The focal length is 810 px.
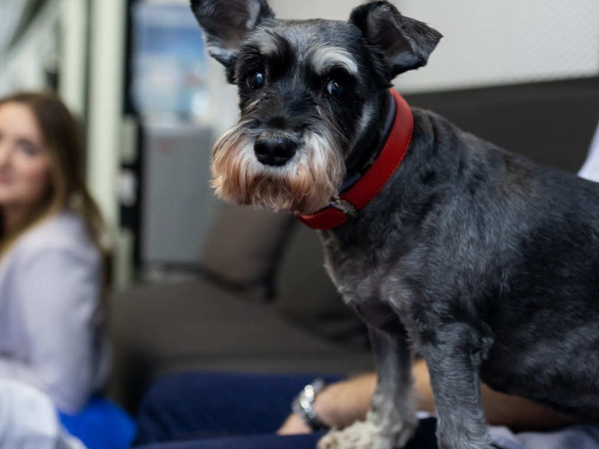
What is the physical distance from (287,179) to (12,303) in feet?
5.32

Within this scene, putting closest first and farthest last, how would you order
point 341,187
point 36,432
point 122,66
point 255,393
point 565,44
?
point 341,187, point 36,432, point 255,393, point 565,44, point 122,66

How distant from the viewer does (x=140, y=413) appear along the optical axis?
2.12m

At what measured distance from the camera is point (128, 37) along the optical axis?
8.56m

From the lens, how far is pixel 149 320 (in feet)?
10.8

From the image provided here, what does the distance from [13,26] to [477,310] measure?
72.4 ft

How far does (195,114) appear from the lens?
22.5ft

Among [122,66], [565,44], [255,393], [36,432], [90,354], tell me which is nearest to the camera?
[36,432]

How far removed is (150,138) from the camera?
580 centimetres

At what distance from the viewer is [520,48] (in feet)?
9.93

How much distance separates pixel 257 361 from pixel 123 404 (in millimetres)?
778

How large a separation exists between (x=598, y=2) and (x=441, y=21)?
94cm

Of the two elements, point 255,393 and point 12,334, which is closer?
point 255,393

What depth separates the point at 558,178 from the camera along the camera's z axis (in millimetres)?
1133

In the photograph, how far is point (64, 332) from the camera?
7.20 feet

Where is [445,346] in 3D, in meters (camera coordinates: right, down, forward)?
(0.18, 0.15, 1.03)

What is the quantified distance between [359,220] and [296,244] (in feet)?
7.68

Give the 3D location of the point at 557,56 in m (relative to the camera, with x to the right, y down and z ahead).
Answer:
(0.86, -0.56, 2.84)

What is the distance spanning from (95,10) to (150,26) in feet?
15.9

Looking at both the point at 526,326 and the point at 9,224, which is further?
the point at 9,224

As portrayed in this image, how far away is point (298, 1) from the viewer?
4879 mm

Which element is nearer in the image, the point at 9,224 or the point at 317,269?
the point at 9,224

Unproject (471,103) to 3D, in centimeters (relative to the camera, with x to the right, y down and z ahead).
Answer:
(56, -39, 273)
